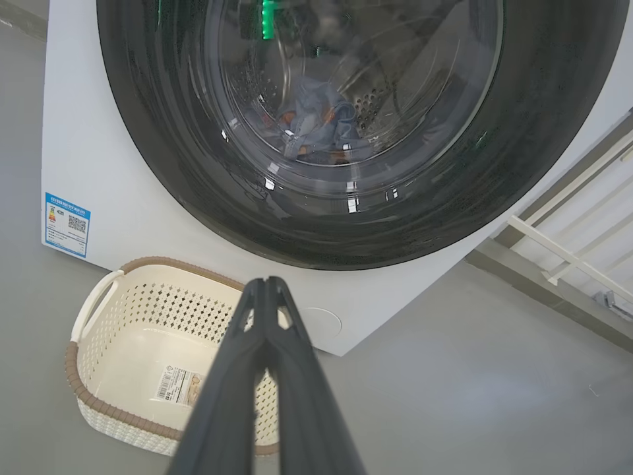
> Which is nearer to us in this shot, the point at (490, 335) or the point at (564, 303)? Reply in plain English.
The point at (490, 335), by the look of it.
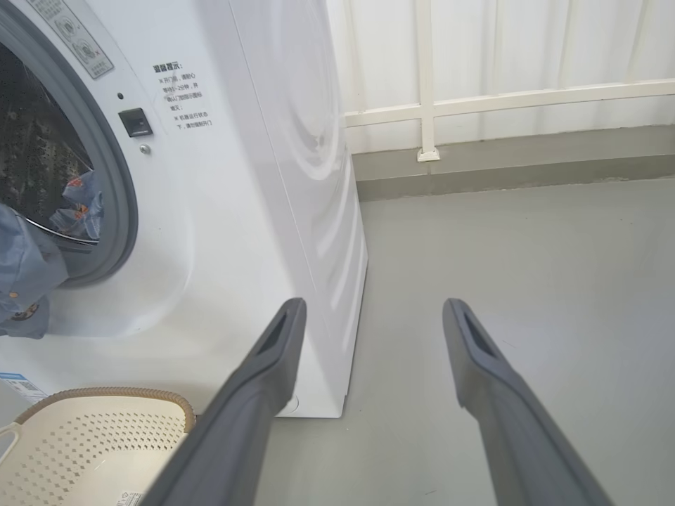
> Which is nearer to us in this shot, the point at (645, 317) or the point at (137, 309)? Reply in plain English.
The point at (137, 309), by the look of it.
